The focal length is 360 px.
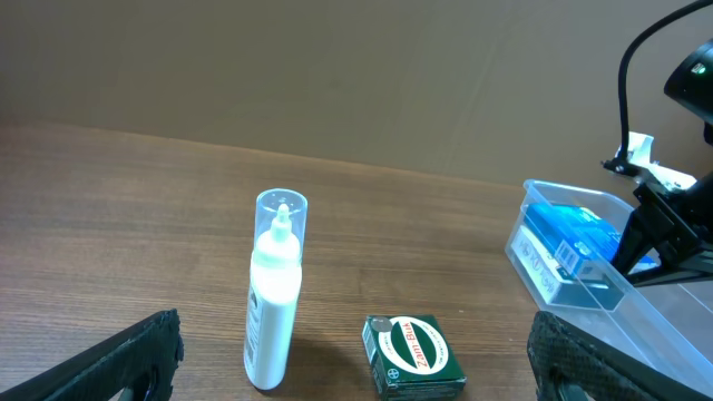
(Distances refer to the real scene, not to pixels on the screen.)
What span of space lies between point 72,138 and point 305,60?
35.1cm

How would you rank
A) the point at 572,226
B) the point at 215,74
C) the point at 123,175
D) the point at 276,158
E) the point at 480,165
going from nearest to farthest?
1. the point at 572,226
2. the point at 123,175
3. the point at 215,74
4. the point at 276,158
5. the point at 480,165

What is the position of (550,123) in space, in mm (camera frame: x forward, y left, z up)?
(628, -338, 137)

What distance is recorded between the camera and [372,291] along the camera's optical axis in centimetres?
36.4

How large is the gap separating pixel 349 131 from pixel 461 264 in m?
0.29

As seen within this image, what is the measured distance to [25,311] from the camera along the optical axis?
270mm

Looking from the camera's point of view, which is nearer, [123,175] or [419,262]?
[419,262]

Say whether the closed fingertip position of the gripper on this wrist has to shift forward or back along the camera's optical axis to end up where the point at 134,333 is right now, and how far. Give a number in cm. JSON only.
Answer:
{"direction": "back", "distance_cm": 1.8}

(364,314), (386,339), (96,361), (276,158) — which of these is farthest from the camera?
(276,158)

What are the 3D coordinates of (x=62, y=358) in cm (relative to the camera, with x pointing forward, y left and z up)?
(24.5, 20.2, -10.7)

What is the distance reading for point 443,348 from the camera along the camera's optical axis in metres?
0.29

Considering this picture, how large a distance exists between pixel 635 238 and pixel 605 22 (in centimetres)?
40.1

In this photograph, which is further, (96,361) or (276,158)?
(276,158)

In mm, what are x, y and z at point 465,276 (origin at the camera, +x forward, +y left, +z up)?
(414, -123, -86)

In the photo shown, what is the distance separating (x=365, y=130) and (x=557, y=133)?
0.34 meters

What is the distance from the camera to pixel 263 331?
22.0 centimetres

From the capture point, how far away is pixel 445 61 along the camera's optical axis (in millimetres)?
557

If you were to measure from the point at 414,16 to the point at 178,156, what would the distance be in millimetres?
399

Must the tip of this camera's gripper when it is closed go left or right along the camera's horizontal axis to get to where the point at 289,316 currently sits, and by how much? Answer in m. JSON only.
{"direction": "left", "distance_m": 0.041}

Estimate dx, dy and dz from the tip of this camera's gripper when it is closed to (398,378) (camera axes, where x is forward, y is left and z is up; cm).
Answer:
(15.9, -3.0, -9.1)

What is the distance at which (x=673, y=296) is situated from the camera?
0.36 metres

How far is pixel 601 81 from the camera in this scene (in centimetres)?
59.8

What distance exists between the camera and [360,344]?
11.98 inches

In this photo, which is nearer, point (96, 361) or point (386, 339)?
point (96, 361)

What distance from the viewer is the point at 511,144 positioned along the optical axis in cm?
64.3

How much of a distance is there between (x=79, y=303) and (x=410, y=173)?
0.49 meters

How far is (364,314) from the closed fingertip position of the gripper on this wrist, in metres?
0.25
